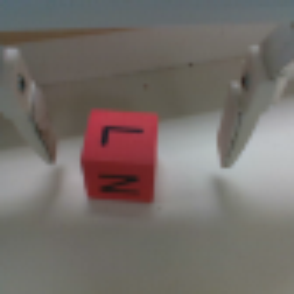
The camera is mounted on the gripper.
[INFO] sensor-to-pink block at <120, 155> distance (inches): 6.6
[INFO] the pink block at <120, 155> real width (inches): 1.3
